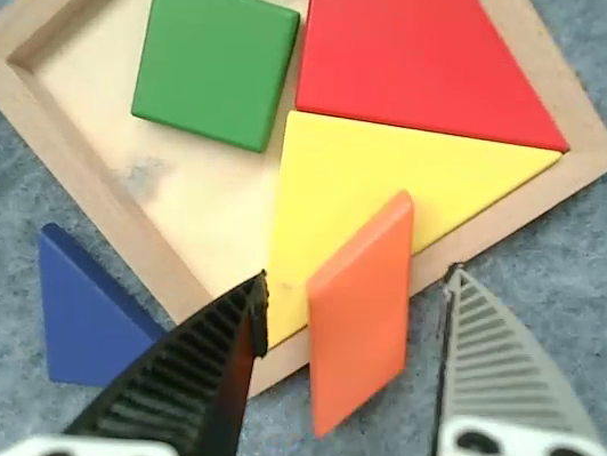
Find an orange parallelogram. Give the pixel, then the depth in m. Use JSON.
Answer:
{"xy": [359, 306], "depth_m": 0.130}

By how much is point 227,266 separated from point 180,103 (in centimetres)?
4.7

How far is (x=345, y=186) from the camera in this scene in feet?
0.43

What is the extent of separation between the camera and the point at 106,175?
14.0 cm

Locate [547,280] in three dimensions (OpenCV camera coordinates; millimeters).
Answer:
(67, 14, 144)

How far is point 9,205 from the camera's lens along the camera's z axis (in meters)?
0.15

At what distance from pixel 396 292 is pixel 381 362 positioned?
21 millimetres

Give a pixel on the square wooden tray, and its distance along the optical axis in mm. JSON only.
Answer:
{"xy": [91, 167], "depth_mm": 137}

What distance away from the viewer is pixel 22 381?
0.16 m

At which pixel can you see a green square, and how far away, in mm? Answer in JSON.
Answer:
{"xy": [217, 61], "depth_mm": 124}

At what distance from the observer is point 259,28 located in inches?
4.79

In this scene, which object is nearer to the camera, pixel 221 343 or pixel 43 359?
pixel 221 343

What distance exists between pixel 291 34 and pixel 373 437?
0.390ft

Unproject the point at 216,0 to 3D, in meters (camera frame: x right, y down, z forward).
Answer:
(-0.021, -0.054, 0.121)

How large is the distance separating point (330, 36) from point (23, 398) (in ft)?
0.47

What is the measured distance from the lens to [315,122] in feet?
0.42

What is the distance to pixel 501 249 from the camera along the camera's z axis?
0.468 feet

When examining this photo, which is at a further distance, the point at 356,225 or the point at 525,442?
the point at 356,225

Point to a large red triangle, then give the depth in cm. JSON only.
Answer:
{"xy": [411, 42], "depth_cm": 12.1}

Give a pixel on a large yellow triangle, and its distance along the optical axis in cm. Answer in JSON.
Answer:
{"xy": [388, 185], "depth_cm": 13.1}

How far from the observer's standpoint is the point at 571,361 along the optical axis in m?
0.15

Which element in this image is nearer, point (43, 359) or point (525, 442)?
point (525, 442)

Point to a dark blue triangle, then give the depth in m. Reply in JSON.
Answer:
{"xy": [85, 311], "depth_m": 0.146}
